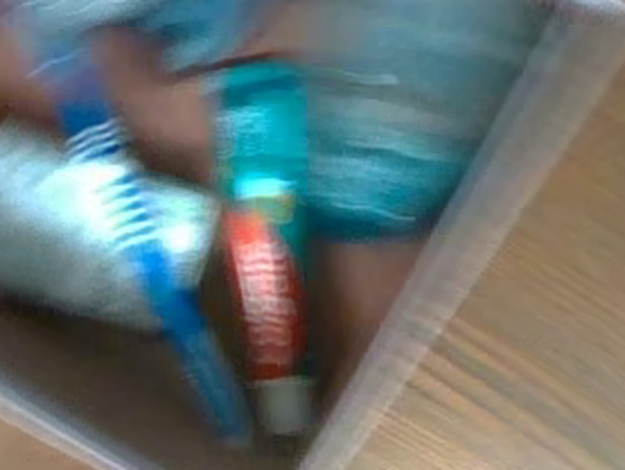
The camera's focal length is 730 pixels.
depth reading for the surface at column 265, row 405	290 mm
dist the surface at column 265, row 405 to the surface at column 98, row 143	124 mm
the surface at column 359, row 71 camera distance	297 mm
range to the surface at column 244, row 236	290 mm
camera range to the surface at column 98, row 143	303 mm
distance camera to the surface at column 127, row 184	286 mm
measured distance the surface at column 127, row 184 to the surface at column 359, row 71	101 mm
